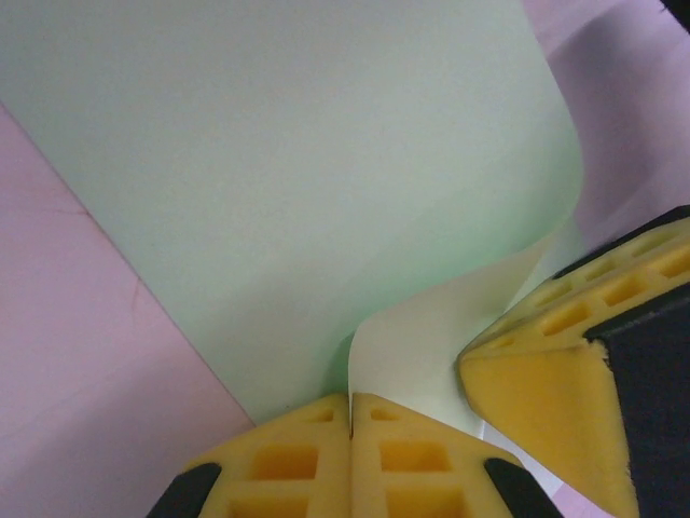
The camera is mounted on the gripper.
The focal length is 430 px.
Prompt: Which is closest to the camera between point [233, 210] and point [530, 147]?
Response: point [233, 210]

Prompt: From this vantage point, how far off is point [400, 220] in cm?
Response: approx. 10 centimeters

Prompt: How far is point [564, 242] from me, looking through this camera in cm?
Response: approx. 12 centimeters

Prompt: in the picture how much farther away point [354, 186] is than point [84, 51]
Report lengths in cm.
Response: approx. 2 centimeters

